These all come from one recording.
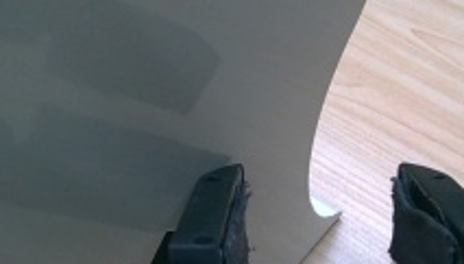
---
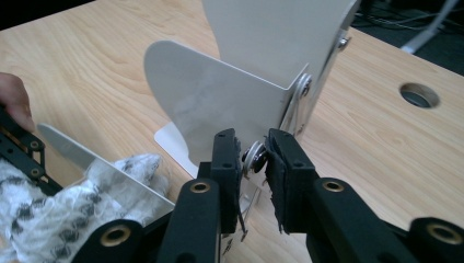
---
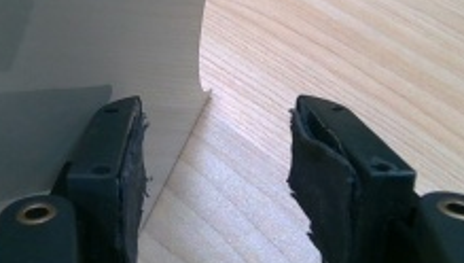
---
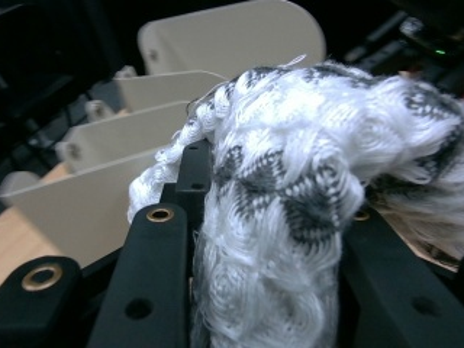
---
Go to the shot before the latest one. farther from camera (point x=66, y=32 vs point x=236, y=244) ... point x=236, y=244
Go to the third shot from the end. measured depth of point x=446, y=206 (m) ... 0.227
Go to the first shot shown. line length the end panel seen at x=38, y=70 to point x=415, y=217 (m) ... 0.069
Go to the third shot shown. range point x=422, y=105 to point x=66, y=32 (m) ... 0.178
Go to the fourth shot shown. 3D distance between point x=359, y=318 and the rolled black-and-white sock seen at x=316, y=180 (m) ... 0.028
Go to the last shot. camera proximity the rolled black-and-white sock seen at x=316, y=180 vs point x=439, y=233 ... rolled black-and-white sock seen at x=316, y=180
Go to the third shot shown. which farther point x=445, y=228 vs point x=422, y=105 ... point x=422, y=105
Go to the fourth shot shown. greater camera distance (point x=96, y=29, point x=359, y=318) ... point x=96, y=29
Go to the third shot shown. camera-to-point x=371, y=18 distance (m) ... 0.255
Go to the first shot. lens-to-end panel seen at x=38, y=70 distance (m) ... 0.075
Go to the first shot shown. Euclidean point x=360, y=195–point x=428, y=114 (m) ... 0.063
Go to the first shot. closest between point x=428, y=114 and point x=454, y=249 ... point x=454, y=249
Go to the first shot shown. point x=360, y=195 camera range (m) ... 0.205
